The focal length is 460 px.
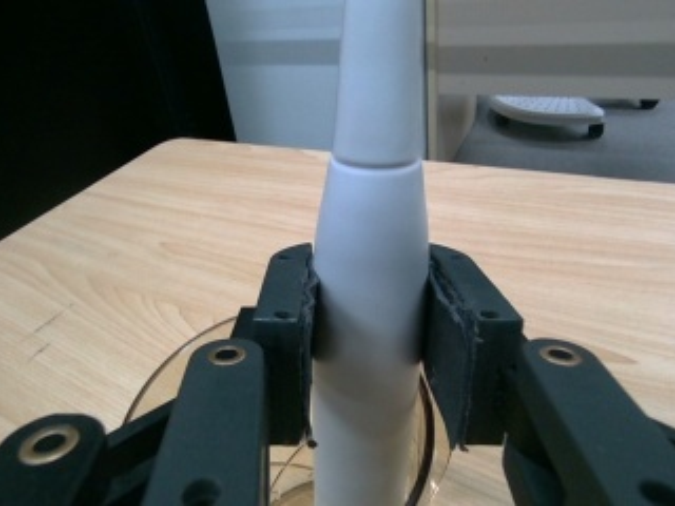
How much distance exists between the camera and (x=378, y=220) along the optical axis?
83mm

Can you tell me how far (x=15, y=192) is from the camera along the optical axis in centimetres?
103.9

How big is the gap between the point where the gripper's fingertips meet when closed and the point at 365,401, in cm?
3.0

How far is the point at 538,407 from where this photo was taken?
0.206 ft

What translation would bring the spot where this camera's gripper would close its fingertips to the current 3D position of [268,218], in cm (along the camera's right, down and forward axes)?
(-6.3, -3.5, 26.4)

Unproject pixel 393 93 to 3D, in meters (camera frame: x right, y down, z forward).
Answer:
(0.010, -0.027, 0.078)

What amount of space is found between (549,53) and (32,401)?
4.159ft

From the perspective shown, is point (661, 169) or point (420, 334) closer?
point (420, 334)

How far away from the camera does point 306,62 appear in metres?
1.38

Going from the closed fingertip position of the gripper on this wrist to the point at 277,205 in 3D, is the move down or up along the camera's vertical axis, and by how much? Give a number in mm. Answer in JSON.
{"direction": "up", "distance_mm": 47}

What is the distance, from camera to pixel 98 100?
118.5cm

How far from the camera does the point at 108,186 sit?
1.542 ft

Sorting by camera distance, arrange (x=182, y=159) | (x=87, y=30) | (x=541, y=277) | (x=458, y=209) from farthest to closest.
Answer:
1. (x=87, y=30)
2. (x=182, y=159)
3. (x=458, y=209)
4. (x=541, y=277)

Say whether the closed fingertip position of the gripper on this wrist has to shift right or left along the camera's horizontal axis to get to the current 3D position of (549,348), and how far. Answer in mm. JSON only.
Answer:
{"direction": "right", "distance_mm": 26}

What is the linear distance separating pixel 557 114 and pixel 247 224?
4.997ft

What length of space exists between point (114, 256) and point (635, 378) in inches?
13.93

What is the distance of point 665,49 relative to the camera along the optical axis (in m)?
1.04

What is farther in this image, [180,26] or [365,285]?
[180,26]

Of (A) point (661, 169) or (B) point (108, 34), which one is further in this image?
(A) point (661, 169)

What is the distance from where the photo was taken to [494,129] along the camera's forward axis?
5.691 ft

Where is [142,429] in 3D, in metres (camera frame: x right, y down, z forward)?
(-0.028, 0.025, 0.065)

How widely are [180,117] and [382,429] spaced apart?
1385 mm

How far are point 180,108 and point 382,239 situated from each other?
54.11 inches

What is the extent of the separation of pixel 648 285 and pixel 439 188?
0.16 meters

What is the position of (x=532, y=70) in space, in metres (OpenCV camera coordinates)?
(0.499, -0.467, 1.176)

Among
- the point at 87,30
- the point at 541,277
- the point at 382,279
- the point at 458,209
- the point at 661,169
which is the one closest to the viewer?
the point at 382,279

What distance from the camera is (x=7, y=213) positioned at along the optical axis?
1.03m
